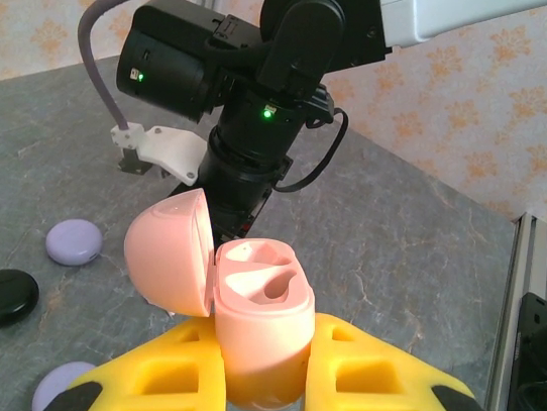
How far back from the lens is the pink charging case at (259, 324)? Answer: Roughly 7.1 centimetres.
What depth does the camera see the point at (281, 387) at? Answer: Roughly 7.5 centimetres.
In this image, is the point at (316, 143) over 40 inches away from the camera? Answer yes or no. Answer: No.
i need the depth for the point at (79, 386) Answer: Roughly 6.2 centimetres.
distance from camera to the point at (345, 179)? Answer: Roughly 60.1 centimetres.
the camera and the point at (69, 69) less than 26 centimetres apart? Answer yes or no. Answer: No.
